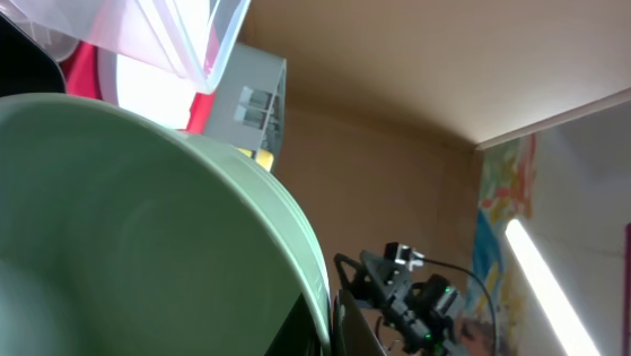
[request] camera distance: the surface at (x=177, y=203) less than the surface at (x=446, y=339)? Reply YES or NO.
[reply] YES.
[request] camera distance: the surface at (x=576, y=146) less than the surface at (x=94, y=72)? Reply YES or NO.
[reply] NO.
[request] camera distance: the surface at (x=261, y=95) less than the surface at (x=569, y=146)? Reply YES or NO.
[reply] YES.
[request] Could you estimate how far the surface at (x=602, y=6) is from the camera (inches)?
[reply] 20.2
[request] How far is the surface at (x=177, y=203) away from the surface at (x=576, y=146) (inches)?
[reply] 64.1
